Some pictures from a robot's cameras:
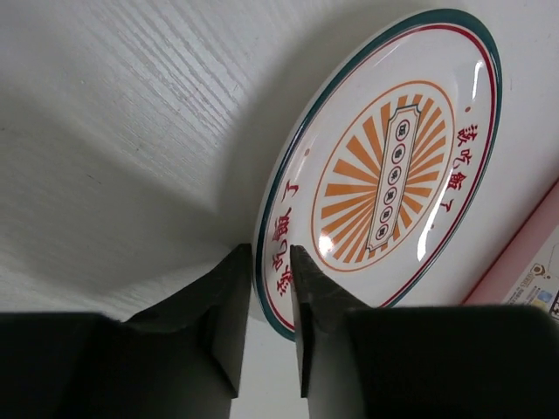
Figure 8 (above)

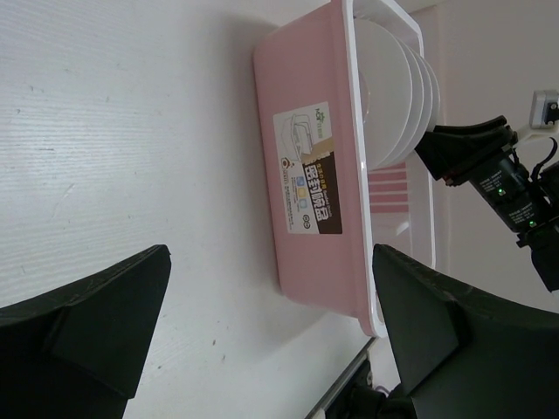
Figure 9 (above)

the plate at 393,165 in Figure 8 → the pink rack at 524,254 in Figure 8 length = 33.8 cm
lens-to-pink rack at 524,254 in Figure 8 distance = 39.9 cm
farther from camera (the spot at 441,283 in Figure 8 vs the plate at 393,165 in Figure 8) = The spot at 441,283 in Figure 8
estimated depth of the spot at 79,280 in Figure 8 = 10.2 cm
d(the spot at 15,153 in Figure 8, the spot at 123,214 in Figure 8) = 3.1 cm
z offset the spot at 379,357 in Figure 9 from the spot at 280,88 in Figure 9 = 37.4 cm
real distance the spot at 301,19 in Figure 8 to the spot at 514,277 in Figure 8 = 41.0 cm
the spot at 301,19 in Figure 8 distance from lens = 10.7 cm
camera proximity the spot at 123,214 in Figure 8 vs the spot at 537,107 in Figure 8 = The spot at 123,214 in Figure 8
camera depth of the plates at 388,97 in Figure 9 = 36.3 cm
